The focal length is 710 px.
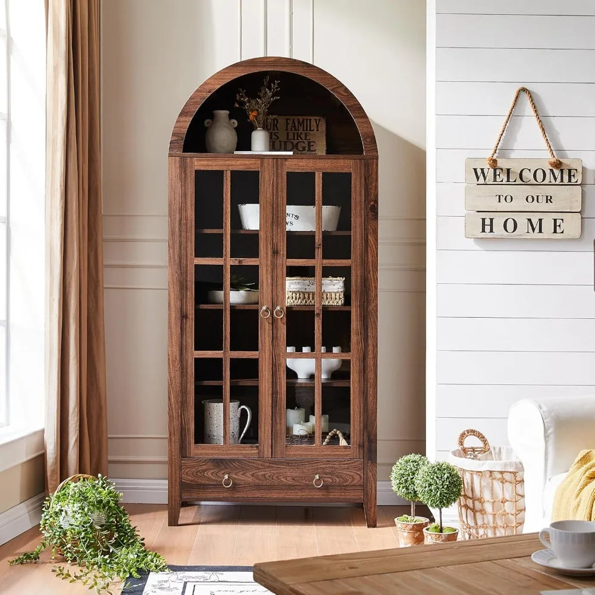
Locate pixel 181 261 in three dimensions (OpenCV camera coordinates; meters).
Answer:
(-0.50, -0.15, 3.04)

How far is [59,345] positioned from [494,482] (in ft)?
6.01

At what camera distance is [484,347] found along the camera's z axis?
3043 millimetres

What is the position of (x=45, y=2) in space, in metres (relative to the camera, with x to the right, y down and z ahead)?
(-1.08, -1.27, 3.04)

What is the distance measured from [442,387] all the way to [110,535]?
1.47 meters

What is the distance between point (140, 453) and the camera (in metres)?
3.49

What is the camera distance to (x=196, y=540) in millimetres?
2867

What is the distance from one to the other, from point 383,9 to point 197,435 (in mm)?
2232

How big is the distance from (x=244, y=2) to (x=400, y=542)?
8.48ft

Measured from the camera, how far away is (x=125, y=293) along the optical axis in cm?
349

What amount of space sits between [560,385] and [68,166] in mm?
2315

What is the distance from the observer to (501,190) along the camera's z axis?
301cm

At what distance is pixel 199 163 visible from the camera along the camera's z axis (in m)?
3.04

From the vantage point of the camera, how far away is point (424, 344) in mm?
3500

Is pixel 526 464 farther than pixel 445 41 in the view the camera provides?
No

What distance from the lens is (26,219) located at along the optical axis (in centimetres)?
312

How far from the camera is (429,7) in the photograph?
10.5ft

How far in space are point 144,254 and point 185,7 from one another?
1.23 metres

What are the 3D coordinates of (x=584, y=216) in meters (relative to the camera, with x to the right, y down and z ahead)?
(1.23, -0.35, 3.04)

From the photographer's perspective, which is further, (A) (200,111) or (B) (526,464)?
(A) (200,111)
